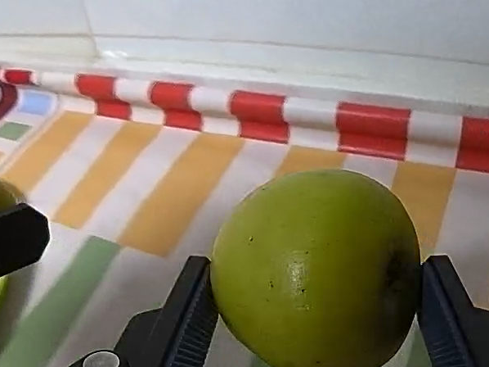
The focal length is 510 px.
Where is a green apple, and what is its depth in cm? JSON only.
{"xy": [316, 260], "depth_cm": 9.1}
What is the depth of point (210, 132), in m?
0.352
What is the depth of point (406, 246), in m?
0.101
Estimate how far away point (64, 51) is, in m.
0.383
